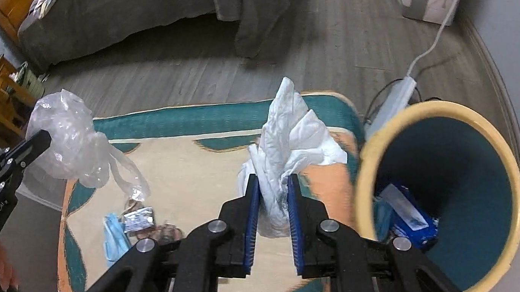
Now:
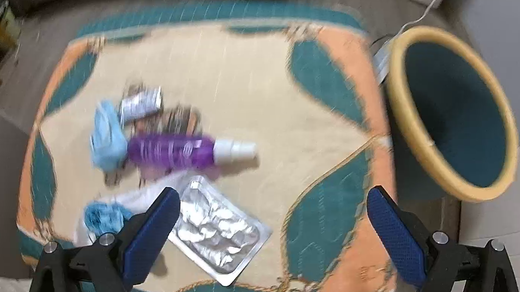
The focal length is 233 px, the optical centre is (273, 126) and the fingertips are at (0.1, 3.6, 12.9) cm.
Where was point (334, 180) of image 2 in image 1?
out of view
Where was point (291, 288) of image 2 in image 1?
out of view
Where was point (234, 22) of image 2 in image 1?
[206, 133]
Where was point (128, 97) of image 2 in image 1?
[127, 212]
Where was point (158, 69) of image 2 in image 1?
[147, 186]
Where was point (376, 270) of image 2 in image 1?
out of view
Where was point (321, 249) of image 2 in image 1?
out of view
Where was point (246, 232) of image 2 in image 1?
out of view
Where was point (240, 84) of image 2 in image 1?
[214, 206]
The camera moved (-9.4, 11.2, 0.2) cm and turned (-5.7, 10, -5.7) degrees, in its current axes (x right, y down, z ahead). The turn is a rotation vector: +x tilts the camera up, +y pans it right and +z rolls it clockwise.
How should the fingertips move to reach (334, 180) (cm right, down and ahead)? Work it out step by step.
Match in image 1: out of view, so can't triangulate
Depth by eye: about 21.0 cm
Right of the camera: about 5.8 cm
Down from the camera: about 5.1 cm
Offset = (right, down, depth) - fingertips = (5.8, 5.1, 21.0) - (0.1, 3.6, 12.9) = (5.7, 1.5, 8.1) cm
Between the fingers? no
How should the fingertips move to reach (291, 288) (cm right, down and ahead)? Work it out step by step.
Match in image 1: out of view, so can't triangulate
Depth by eye: about 16.7 cm
Right of the camera: about 1.5 cm
Down from the camera: about 14.1 cm
Offset = (right, down, depth) - fingertips = (1.5, 14.1, 16.7) - (0.1, 3.6, 12.9) = (1.4, 10.5, 3.8) cm
Between the fingers? no
